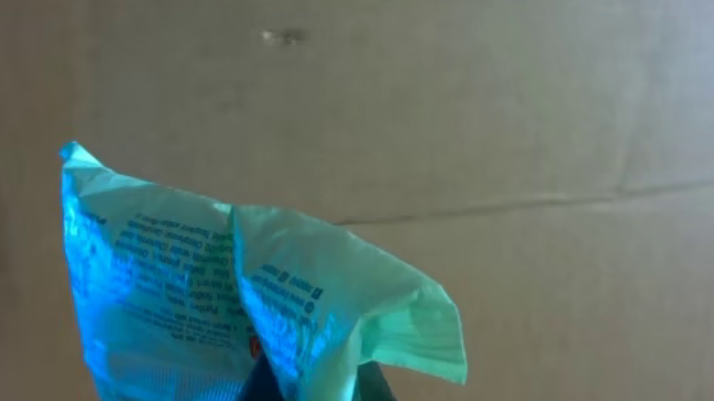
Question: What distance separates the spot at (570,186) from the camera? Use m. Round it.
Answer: 0.28 metres

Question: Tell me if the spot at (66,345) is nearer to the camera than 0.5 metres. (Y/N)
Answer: Y

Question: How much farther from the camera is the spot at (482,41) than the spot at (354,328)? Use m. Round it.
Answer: 0.17 metres

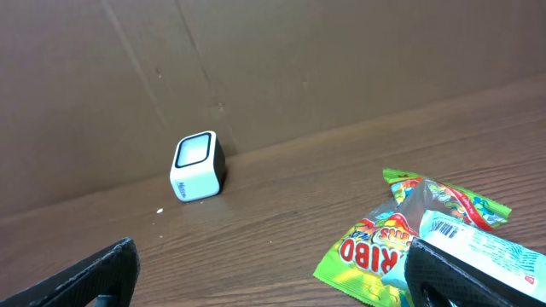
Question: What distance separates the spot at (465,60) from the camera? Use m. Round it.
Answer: 0.55 metres

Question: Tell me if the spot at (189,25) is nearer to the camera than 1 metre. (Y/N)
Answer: Y

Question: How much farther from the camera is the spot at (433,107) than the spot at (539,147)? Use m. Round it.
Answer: 0.20 metres

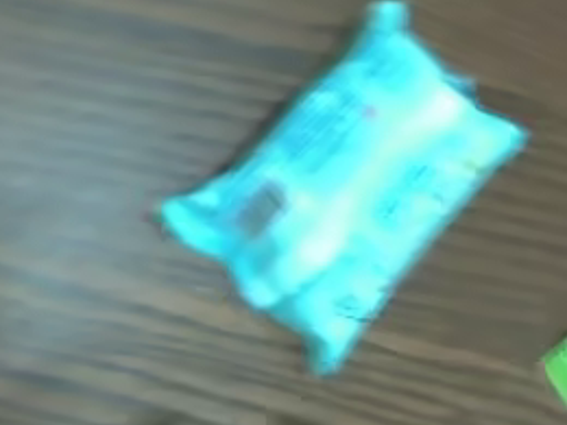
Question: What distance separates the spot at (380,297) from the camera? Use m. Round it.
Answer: 0.27 metres

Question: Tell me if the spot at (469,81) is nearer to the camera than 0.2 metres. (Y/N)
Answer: N

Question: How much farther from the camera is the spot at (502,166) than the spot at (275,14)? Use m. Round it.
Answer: 0.04 metres

